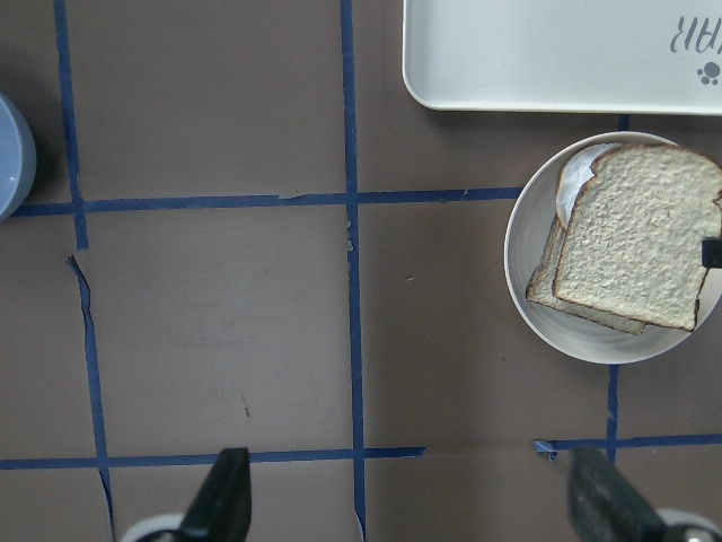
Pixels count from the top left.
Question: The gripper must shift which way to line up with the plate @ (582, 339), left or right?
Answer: Right.

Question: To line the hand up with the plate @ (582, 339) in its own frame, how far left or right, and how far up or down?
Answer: Right 0.183 m, down 0.038 m.

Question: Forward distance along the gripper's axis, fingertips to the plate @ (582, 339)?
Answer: 0.312 m.

